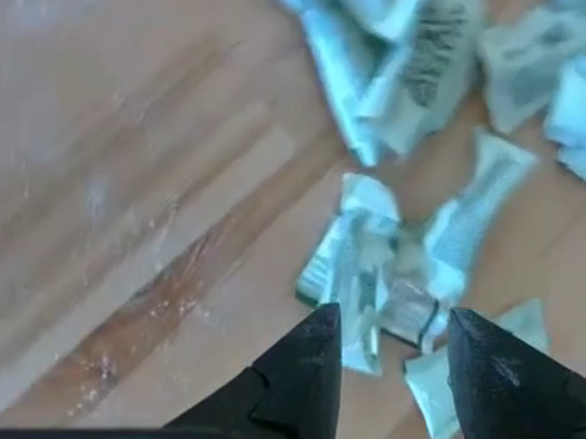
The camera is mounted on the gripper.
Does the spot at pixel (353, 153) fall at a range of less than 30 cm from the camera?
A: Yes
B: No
A
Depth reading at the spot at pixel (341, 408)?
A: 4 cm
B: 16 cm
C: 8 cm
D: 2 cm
B
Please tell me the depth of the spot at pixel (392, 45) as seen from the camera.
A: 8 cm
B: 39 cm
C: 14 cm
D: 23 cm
C
